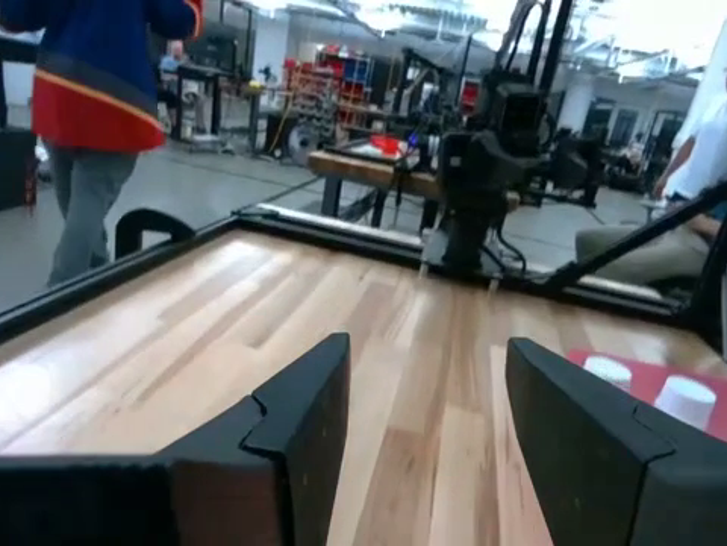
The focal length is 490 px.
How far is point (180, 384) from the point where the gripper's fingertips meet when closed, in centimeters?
34.0

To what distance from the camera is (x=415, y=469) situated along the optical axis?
1.136 feet

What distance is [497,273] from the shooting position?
2.412 feet

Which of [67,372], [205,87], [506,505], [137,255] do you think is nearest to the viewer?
[506,505]

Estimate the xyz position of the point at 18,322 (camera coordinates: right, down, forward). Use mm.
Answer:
(-292, 42, 429)

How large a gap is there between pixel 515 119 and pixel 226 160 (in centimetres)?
509.5

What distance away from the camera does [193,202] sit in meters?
3.731

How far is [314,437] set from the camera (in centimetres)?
7.3

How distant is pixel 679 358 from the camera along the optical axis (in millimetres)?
602

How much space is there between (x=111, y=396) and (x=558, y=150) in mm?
494

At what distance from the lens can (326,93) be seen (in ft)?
15.963

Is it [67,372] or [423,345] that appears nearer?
[67,372]

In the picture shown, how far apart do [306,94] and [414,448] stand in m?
5.024

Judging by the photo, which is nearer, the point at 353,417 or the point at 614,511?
the point at 614,511

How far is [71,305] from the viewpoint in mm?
482

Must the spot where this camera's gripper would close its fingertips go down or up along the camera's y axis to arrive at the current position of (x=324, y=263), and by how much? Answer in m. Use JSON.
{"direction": "up", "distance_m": 0.034}

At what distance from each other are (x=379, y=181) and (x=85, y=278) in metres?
1.343

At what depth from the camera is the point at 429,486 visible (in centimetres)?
33.3

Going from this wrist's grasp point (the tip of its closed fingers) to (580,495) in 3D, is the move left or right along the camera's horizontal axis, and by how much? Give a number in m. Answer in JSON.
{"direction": "right", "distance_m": 0.017}

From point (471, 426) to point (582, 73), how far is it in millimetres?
4858

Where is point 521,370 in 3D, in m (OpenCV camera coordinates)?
(0.031, 0.019, 0.094)

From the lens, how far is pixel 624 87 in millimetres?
4328

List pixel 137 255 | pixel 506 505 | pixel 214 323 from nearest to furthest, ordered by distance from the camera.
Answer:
pixel 506 505 → pixel 214 323 → pixel 137 255

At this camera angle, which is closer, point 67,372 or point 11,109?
point 67,372

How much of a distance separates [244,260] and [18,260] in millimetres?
2421

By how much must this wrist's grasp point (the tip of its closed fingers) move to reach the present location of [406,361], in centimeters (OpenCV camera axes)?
(2.8, 6.9, 38.1)

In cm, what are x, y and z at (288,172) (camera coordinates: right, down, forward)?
(-77.0, -104.7, 516.6)
